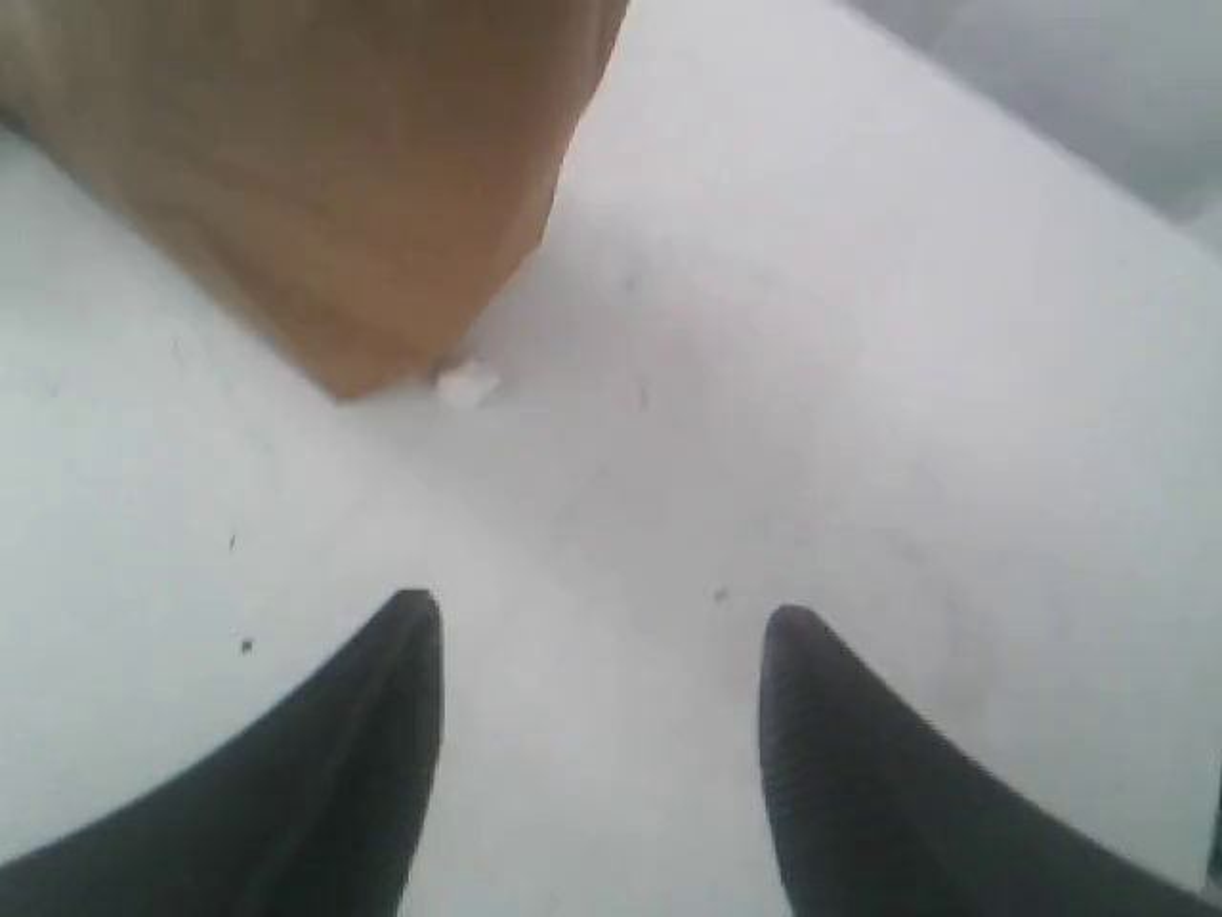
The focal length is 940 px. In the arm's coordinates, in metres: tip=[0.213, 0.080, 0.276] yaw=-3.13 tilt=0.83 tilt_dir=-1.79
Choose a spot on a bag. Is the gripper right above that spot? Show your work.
Bag: pixel (340, 161)
Going straight down, the gripper lands at: (415, 799)
Offset right in the picture ≈ -0.050 m
Offset up in the picture ≈ 0.149 m
Picture right, in the arm's axes = (cos(yaw), sin(yaw)) = (cos(-3.13), sin(-3.13)) = (-1.000, -0.012)
Picture up, in the arm's axes = (-sin(yaw), cos(yaw)) = (0.012, -1.000)
Move = offset right × picture right + offset up × picture up = -0.050 × (-1.000, -0.012) + 0.149 × (0.012, -1.000) = (0.052, -0.148) m
Target = tip + move = (0.213, 0.080) + (0.052, -0.148) = (0.265, -0.068) m
Length of the move = √(0.052² + (-0.148)²) = 0.157 m
Lined up (within 0.02 m)? 0.157 ≥ 0.02, so no
